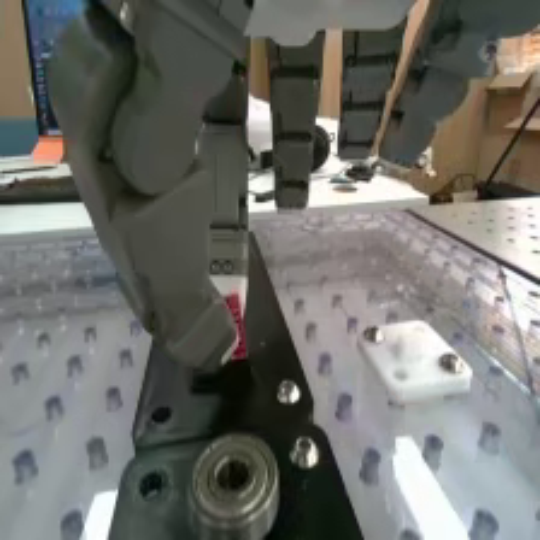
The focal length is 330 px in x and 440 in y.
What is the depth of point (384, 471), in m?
0.11
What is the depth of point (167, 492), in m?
0.10
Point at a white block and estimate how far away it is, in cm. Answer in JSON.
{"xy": [415, 362], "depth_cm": 14.8}
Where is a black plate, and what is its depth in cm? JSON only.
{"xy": [283, 350], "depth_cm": 15.6}
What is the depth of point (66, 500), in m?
0.11
